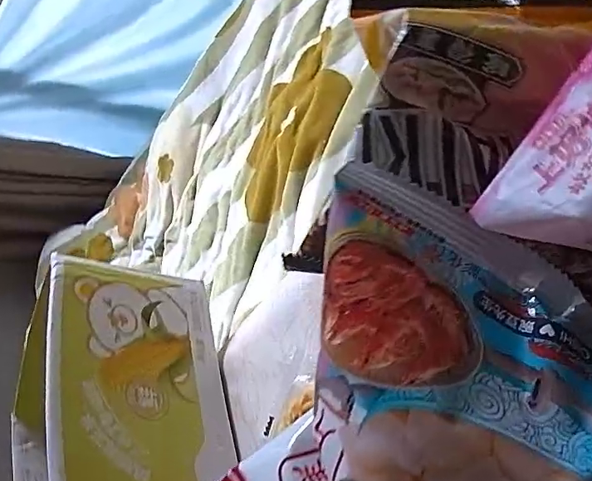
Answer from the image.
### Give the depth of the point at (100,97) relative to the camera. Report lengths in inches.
57in

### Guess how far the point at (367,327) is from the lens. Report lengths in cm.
11cm

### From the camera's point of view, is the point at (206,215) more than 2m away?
nope

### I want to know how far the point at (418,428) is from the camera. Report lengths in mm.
99mm

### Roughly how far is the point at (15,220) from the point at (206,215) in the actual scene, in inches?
36in

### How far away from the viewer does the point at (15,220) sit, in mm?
1462mm

